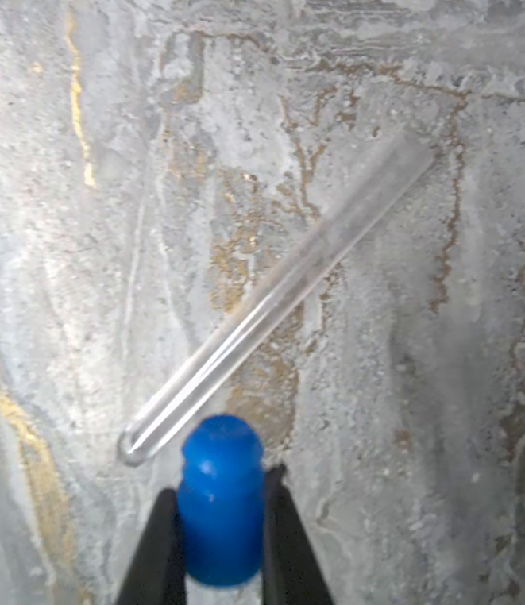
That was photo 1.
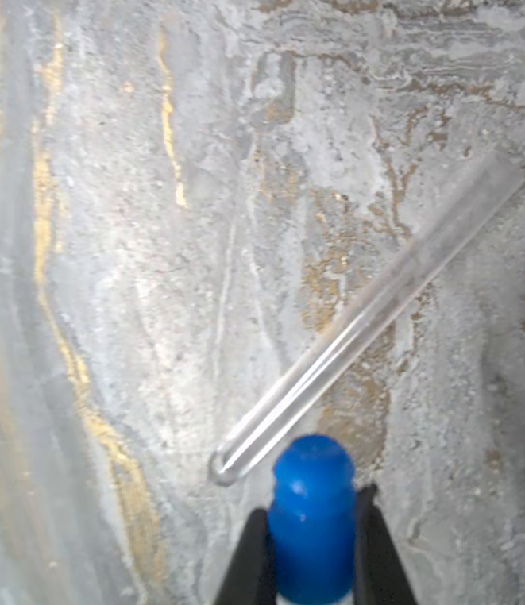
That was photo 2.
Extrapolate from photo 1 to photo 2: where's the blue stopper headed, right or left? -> right
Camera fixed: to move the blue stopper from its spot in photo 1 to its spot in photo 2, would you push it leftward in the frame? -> no
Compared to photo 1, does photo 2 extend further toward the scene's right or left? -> left
